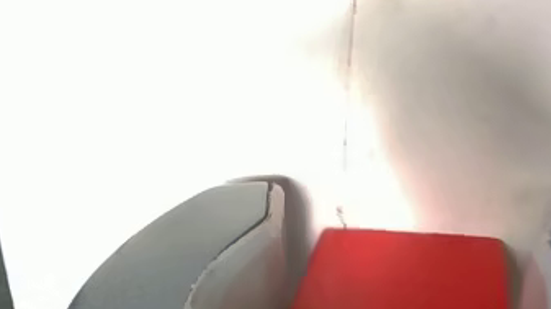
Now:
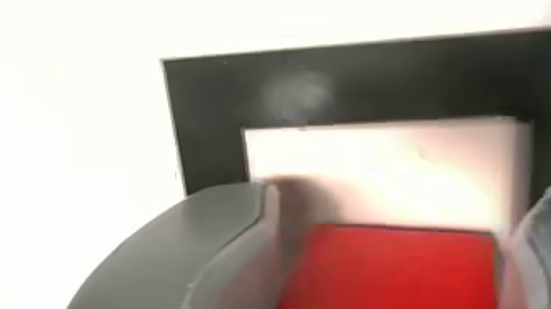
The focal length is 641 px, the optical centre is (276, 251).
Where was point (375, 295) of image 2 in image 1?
moved
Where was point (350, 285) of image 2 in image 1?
moved
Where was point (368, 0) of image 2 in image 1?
out of view
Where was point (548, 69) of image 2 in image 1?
out of view
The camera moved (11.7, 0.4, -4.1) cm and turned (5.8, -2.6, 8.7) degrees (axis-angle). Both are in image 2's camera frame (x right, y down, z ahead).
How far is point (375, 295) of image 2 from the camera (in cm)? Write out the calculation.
Match in image 1: it moved, so can't triangulate
Estimated depth ≈ 12.1 cm
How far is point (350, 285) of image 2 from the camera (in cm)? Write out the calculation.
Match in image 1: it moved, so can't triangulate
Estimated depth ≈ 12.5 cm
